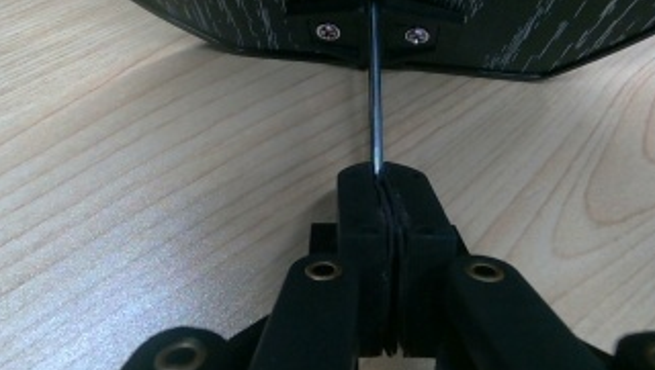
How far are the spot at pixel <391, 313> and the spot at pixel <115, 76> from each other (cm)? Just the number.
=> 11.2
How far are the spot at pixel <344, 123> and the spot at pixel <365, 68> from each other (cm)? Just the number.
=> 2.1
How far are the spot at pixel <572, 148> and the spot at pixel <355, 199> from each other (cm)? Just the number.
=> 7.4
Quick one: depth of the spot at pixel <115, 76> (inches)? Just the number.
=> 5.4
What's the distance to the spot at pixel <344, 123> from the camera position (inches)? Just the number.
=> 5.1
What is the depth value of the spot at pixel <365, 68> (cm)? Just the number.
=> 13.6
